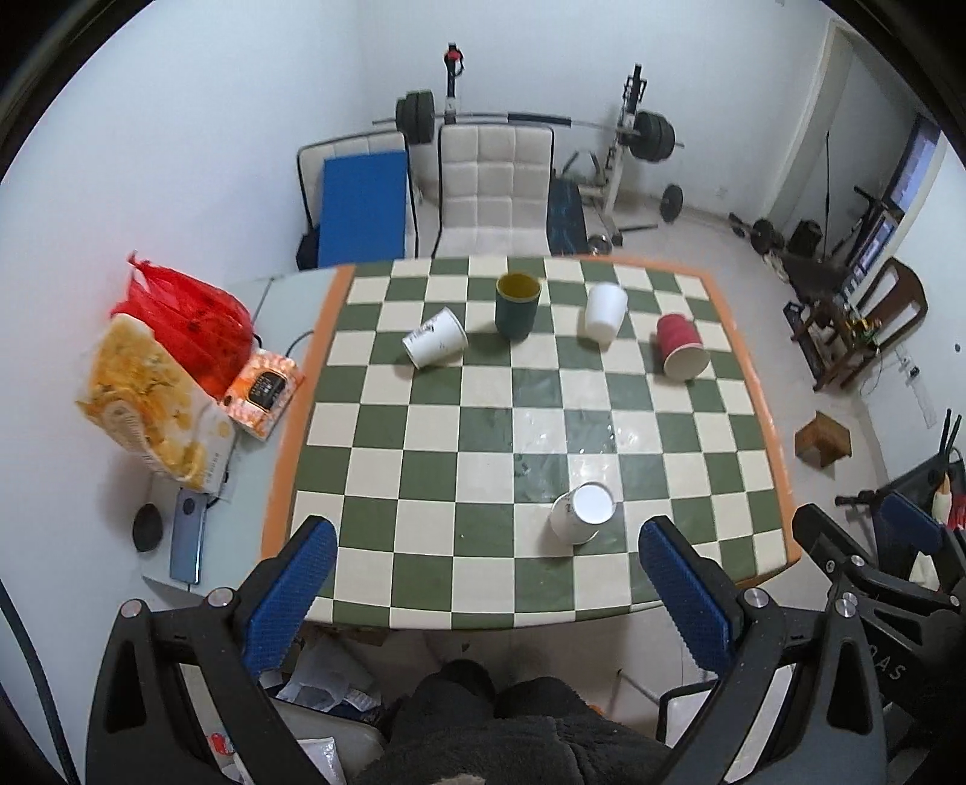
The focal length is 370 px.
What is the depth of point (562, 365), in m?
0.630
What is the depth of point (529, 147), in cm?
107.0
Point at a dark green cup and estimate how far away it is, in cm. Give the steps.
Position in the image: (517, 304)
Endpoints: (495, 306), (536, 308)
Apparent span = sqrt((536 - 495)^2 + (308 - 306)^2) = 41 px
Actual span: about 6.6 cm
Distance = focal length * actual span / apparent span = 370 * 6.6 / 41 = 59.6 cm
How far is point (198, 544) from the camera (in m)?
0.439
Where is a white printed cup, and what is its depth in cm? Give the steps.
Position in the image: (434, 345)
Endpoints: (411, 360), (462, 326)
Apparent span = sqrt((462 - 411)^2 + (360 - 326)^2) = 61 px
Actual span: about 9.9 cm
Distance = focal length * actual span / apparent span = 370 * 9.9 / 61 = 60.0 cm
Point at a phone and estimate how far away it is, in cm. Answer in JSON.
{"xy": [189, 537], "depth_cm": 44.2}
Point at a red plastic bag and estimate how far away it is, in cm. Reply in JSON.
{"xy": [180, 320], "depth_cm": 45.1}
